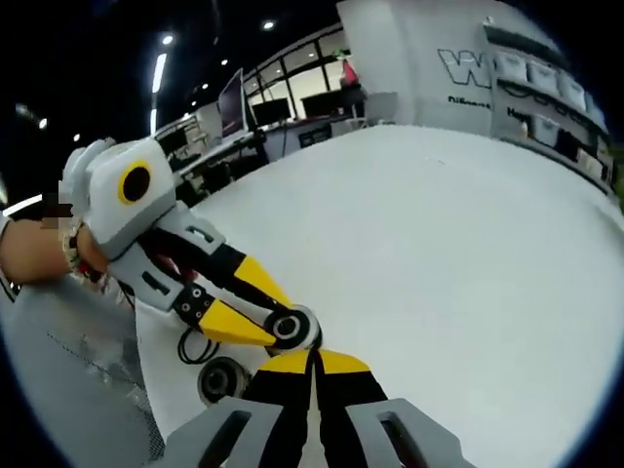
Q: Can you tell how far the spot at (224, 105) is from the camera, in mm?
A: 595 mm.
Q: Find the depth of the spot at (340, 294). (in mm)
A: 168 mm.
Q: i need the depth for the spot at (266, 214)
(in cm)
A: 32.1 cm.
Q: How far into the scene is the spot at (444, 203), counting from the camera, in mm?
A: 237 mm.
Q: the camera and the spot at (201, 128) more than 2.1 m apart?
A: Yes.
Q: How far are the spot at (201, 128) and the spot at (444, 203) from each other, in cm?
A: 528.8 cm.
